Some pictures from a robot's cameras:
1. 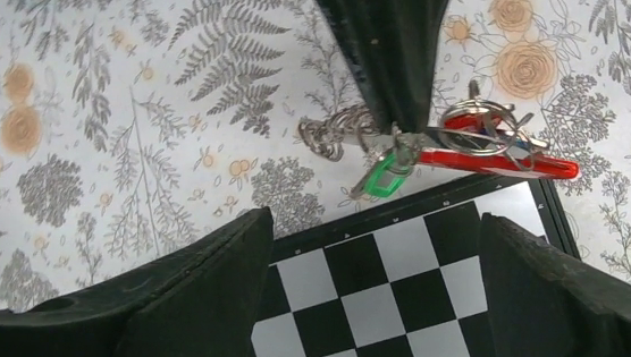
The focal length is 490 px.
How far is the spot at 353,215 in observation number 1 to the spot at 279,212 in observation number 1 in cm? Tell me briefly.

About 6.4 cm apart.

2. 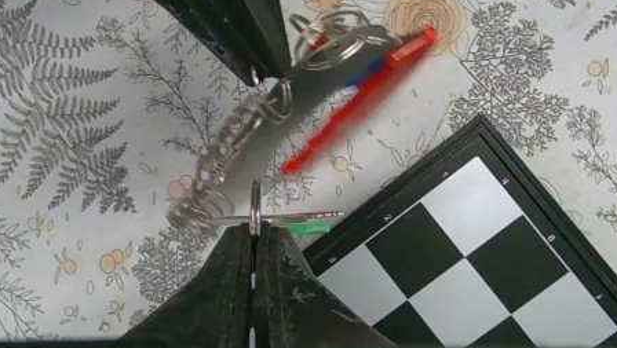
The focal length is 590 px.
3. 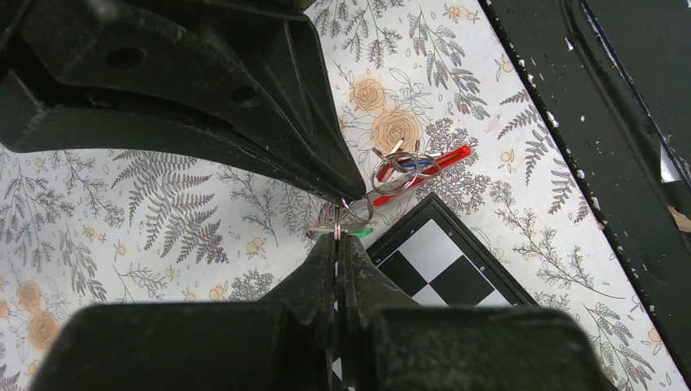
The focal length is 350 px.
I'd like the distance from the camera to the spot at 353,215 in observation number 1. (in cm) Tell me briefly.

Around 33.6 cm.

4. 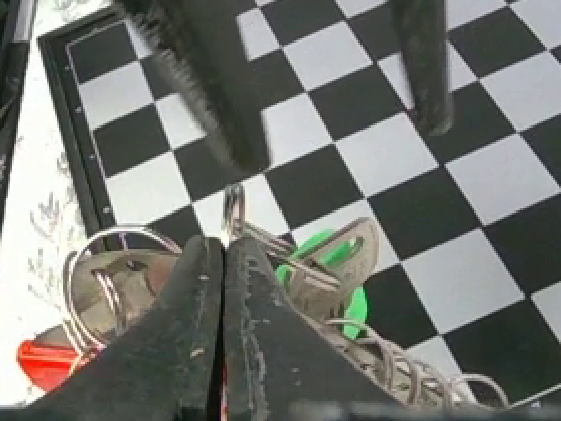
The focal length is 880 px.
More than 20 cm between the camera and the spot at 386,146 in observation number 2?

Yes.

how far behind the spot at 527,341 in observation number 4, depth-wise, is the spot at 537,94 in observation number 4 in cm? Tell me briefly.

The spot at 537,94 in observation number 4 sits 6.2 cm further back.

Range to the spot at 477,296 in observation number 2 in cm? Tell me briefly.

It's 30.0 cm away.

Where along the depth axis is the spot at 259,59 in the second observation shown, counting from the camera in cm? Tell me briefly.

That's 15.3 cm.

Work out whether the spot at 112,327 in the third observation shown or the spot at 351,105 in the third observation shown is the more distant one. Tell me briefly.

The spot at 351,105 in the third observation shown is deeper.

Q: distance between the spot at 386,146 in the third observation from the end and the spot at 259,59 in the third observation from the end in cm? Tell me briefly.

Somewhere around 18.0 cm.

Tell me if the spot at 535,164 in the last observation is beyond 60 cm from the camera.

No.

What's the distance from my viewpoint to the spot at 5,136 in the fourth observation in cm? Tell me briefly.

That's 48.1 cm.

